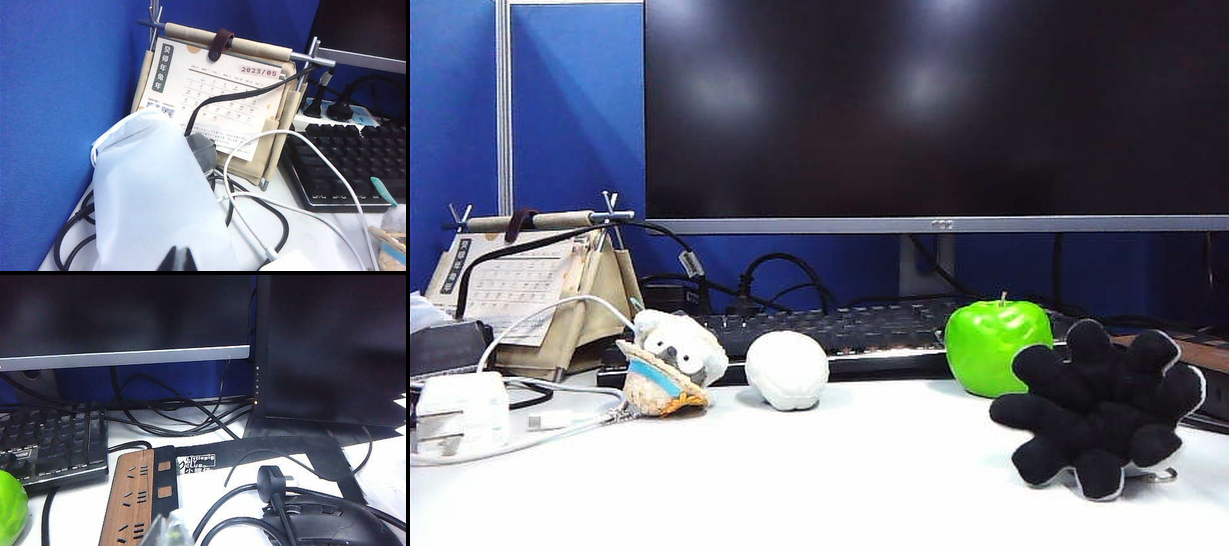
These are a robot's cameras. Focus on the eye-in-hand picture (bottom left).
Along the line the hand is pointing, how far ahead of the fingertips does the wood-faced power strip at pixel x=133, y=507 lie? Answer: Estimated 13.1 cm.
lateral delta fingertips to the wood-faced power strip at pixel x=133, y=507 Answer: Should be 5.1 cm to the left.
